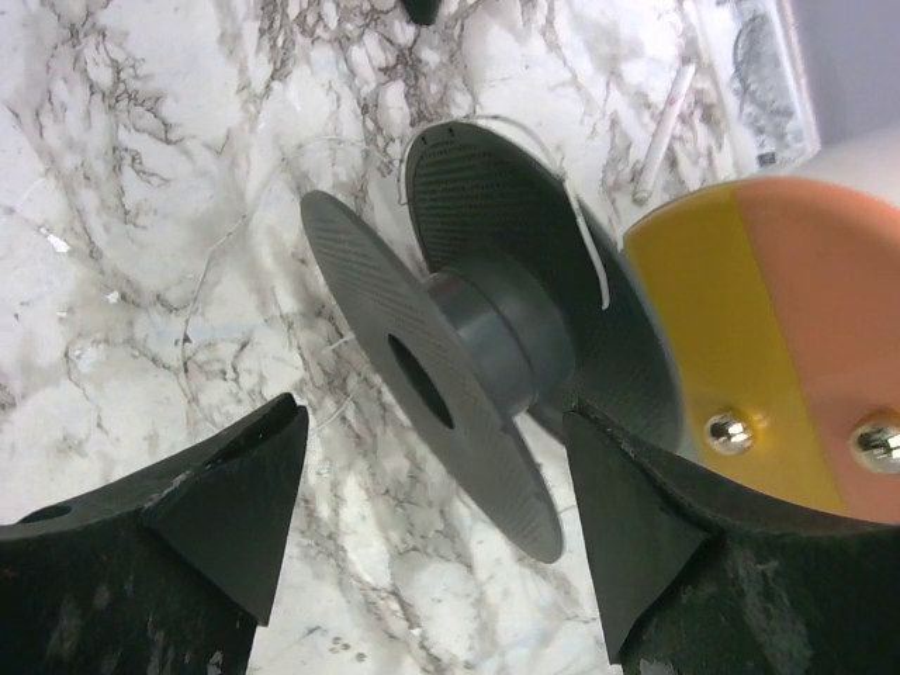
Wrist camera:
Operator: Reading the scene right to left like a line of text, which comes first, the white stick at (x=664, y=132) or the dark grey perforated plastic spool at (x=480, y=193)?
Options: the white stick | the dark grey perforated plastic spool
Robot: the white stick
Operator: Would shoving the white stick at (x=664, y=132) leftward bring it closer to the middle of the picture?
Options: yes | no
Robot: yes
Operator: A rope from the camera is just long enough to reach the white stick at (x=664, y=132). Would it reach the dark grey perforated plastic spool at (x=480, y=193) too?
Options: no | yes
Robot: yes
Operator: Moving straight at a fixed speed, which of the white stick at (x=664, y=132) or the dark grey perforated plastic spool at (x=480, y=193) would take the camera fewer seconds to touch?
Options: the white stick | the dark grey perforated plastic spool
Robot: the dark grey perforated plastic spool
